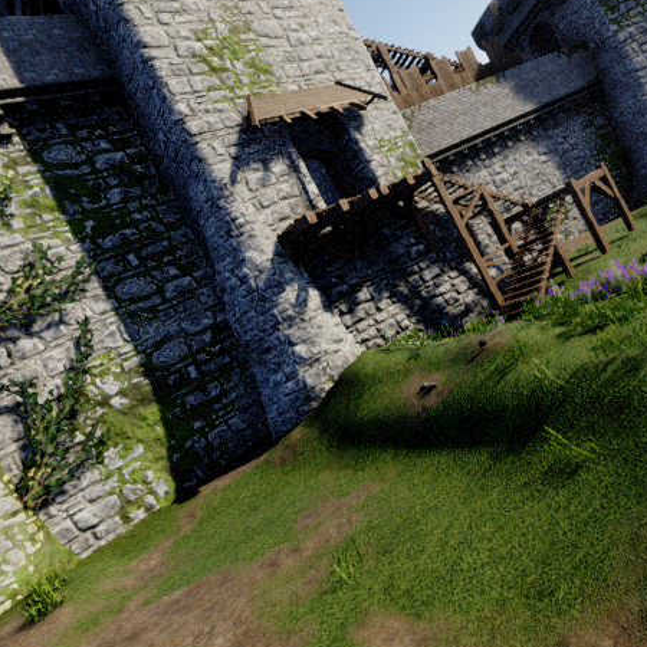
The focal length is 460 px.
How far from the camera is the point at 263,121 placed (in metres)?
15.3

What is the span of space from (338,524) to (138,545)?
23.2ft

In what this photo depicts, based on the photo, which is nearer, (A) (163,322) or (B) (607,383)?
(B) (607,383)

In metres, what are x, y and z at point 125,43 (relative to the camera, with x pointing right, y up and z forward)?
(-6.37, 9.09, 14.75)

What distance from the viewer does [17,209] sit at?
14.5 metres

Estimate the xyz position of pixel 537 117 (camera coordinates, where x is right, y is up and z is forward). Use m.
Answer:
(12.05, 11.65, 24.76)

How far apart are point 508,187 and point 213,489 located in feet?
67.7

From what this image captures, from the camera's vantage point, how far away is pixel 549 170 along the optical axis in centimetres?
2496

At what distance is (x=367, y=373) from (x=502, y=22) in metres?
31.2

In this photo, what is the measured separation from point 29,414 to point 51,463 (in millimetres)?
1529

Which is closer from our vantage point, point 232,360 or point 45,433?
point 45,433

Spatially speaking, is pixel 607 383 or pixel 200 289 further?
pixel 200 289

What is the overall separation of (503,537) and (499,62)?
27.1 meters

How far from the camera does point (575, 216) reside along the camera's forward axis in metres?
25.1

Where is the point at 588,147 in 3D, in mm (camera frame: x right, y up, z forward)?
(15701, 10440, 25942)

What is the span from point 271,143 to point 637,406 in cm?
1374

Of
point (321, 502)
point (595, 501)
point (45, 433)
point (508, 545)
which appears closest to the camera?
point (595, 501)

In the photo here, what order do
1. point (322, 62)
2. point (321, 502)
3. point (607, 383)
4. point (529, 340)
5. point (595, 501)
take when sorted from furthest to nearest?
point (322, 62) → point (321, 502) → point (529, 340) → point (607, 383) → point (595, 501)

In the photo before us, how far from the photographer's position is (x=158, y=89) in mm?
14531

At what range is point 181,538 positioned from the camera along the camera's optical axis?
12396mm

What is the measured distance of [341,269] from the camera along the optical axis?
16.7 metres

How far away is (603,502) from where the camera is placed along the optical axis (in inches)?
208

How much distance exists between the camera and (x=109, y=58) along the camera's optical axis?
16.1 meters
